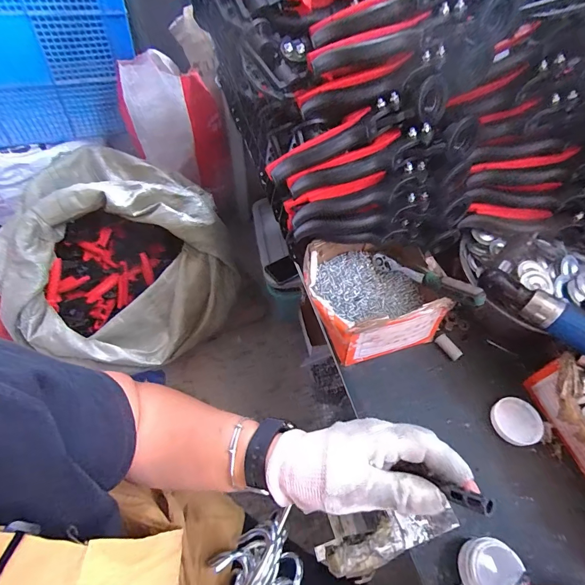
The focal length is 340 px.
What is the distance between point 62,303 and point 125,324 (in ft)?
0.566

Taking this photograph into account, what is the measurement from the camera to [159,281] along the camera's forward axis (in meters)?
0.755

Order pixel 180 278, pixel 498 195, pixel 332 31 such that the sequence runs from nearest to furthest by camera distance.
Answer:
pixel 332 31, pixel 498 195, pixel 180 278

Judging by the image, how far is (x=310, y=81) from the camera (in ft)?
1.263

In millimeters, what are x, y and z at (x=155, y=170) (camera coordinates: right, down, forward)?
(-330, -295, 831)

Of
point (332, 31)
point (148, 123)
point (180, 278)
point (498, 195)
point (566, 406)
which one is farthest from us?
point (148, 123)

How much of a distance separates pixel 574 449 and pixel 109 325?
31.27 inches

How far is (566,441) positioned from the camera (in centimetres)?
35.3

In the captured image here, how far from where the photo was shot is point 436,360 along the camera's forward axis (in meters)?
0.427

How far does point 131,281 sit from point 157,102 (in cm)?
44.2

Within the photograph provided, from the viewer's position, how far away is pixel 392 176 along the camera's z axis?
0.383 meters

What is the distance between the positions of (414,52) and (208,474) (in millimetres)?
459

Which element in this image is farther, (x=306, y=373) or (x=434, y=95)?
(x=306, y=373)

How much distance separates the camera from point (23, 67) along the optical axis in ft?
2.332

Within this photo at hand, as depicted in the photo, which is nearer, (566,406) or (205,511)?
(566,406)

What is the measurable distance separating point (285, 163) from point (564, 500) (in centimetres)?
45.1

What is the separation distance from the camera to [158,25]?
0.864 meters

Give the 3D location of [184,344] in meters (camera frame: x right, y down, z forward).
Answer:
(-0.253, 0.122, 0.806)

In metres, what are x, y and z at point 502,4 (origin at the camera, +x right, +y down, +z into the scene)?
(0.200, -0.275, 0.328)

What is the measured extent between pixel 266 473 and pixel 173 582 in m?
0.104

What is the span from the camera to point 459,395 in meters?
0.403

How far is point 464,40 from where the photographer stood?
1.146 ft

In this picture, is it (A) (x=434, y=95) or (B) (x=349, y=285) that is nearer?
(A) (x=434, y=95)
